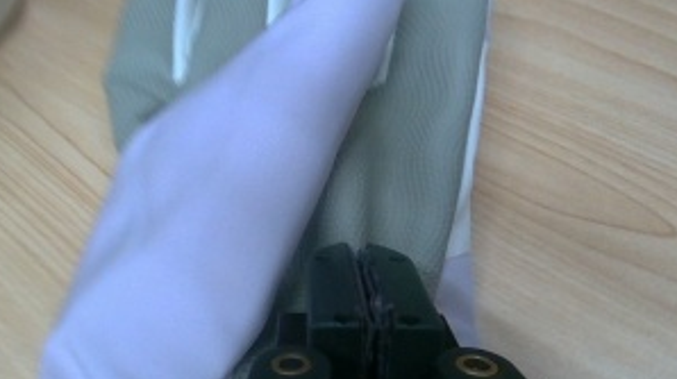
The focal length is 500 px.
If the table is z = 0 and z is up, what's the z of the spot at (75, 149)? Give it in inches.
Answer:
0
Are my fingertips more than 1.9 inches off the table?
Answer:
No.
